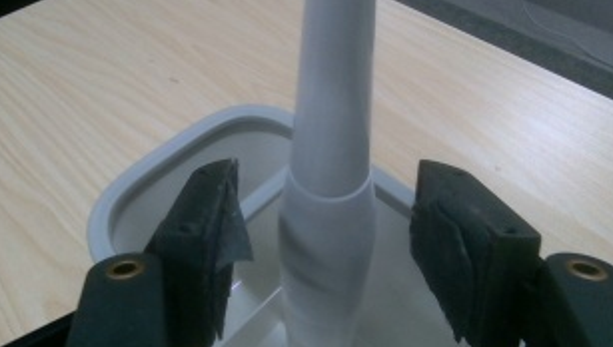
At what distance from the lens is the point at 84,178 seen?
26.7 centimetres

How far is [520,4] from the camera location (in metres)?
1.357

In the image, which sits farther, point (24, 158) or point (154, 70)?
point (154, 70)

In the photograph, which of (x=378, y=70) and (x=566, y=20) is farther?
(x=566, y=20)

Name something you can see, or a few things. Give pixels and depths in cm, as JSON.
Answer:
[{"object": "pale grey rectangular container", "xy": [166, 168], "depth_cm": 13.8}]

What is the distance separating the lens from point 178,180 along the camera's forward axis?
0.144 meters

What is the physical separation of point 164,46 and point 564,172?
0.993ft

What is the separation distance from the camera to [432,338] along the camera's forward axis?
163 mm

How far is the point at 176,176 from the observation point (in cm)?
14.2

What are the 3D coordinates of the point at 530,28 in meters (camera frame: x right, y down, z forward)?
(0.656, -0.426, 1.289)

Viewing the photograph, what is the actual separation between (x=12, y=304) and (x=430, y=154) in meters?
0.253

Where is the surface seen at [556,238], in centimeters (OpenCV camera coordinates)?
(13.9, 3.6, 24.8)

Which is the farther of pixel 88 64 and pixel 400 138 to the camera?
pixel 88 64

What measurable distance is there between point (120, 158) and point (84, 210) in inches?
1.64

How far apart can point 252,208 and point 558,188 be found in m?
0.221

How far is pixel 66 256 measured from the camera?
23.6 cm

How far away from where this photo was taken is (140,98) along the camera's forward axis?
12.25 inches

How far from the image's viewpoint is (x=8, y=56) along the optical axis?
0.340 m
